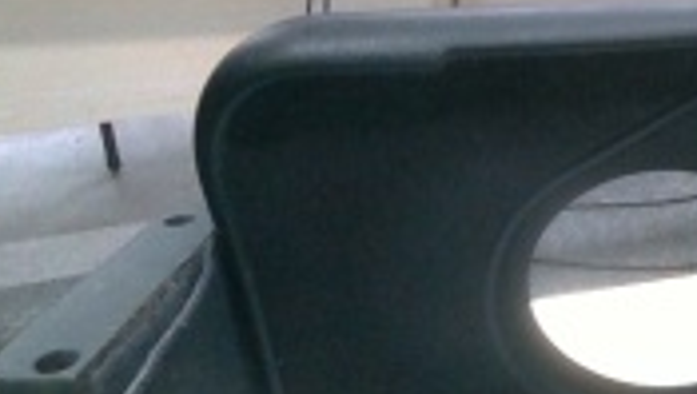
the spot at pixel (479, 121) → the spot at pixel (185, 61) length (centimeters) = 130
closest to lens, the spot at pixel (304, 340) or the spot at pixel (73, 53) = spot at pixel (304, 340)
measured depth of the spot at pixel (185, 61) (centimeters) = 134
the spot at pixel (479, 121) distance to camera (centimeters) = 7
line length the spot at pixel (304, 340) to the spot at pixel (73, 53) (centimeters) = 130
